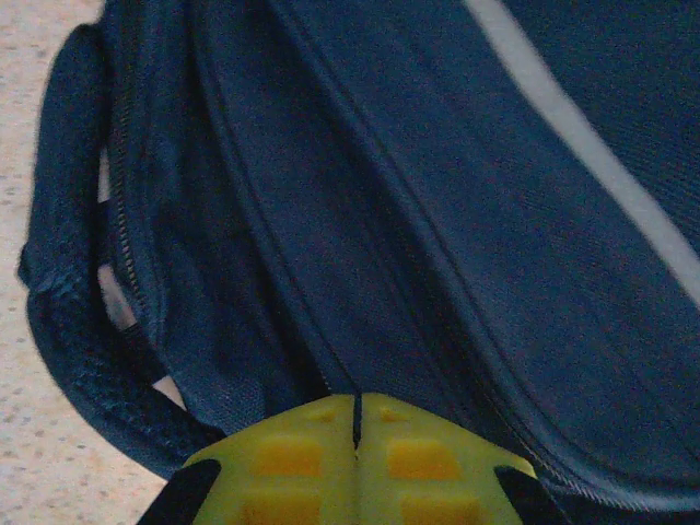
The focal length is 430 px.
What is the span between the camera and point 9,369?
0.531 feet

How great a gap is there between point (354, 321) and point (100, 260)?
0.088 metres

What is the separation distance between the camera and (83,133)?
0.146 meters

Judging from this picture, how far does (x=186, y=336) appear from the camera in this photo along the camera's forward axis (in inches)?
4.75

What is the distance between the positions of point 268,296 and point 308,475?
0.069 meters

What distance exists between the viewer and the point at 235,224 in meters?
0.134

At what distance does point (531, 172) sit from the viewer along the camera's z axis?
115 millimetres

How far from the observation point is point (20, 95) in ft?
0.594

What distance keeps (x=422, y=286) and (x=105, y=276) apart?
0.102m

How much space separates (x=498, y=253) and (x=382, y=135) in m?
0.043

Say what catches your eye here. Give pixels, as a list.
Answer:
- bag (439, 219)

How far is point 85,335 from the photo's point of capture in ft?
0.415

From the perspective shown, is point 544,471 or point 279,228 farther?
point 279,228

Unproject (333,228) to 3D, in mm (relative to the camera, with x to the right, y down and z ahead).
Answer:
(-5, -10, 122)

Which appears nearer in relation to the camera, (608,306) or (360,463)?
(360,463)

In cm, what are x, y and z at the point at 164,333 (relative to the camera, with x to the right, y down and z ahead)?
(-5.2, 2.0, 12.0)

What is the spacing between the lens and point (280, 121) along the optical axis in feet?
0.420

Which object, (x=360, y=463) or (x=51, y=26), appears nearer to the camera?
(x=360, y=463)
